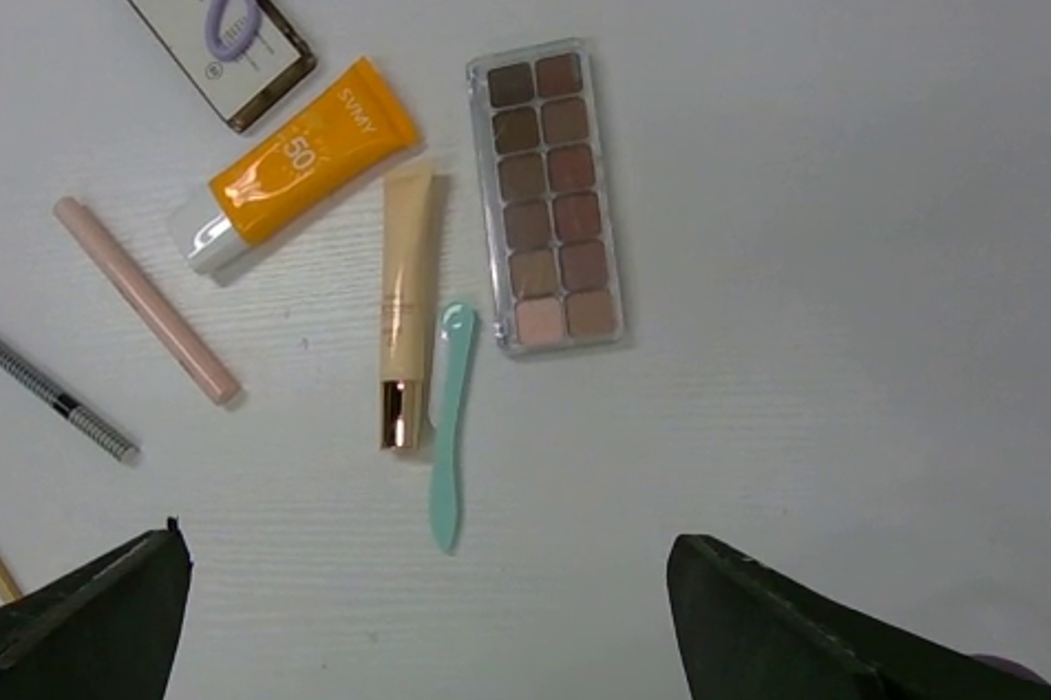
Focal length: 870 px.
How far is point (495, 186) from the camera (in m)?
0.369
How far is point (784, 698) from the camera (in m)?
0.099
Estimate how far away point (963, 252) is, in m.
0.329
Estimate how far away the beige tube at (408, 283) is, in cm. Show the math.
Physical span ≈ 12.6 cm
Edge pixels: (404, 451), (411, 164)
Span in pixels = √((411 − 404)² + (451 − 164)²) = 287 px
Distance from the camera = focal length × physical span / span in pixels = 870 × 12.6 / 287 = 38.2 cm
